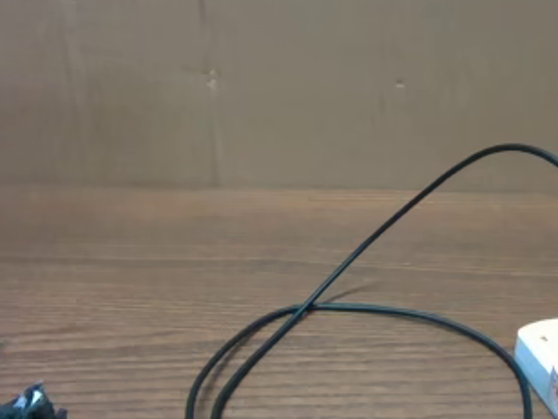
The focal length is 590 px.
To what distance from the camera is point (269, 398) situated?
35.7 centimetres

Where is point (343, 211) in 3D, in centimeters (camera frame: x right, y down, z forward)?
(6.6, 0.2, 58.3)

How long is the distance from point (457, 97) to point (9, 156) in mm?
489

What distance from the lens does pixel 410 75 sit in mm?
571

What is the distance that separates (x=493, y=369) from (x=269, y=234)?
24.7cm

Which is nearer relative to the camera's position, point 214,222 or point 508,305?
point 508,305

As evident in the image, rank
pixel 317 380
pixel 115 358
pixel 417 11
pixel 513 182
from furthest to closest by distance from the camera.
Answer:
pixel 513 182
pixel 417 11
pixel 115 358
pixel 317 380

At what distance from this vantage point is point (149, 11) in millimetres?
596

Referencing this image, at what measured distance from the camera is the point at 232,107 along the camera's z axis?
2.031 feet

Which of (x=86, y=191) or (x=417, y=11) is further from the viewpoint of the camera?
(x=86, y=191)

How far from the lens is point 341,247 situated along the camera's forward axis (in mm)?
514

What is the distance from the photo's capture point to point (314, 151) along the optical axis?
2.039ft

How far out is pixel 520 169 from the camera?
58.7cm

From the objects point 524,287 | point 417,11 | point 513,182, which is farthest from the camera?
point 513,182

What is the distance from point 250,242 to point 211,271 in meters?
0.056

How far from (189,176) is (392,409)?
15.37 inches

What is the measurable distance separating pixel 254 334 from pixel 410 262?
0.500ft

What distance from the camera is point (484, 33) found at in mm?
541

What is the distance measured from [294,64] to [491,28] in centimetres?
19.5

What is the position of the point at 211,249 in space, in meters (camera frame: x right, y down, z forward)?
(-0.057, 0.035, 0.531)

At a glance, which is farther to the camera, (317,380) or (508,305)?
(508,305)

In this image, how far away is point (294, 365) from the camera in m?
0.381

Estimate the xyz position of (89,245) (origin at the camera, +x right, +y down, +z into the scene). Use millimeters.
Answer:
(-165, 32, 550)
